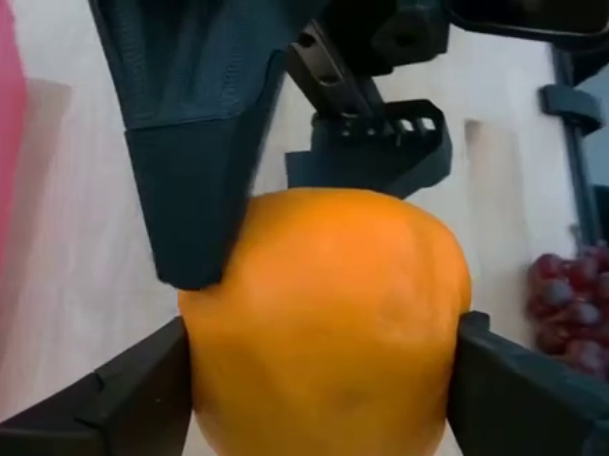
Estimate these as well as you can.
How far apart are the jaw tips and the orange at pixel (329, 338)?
1.0 in
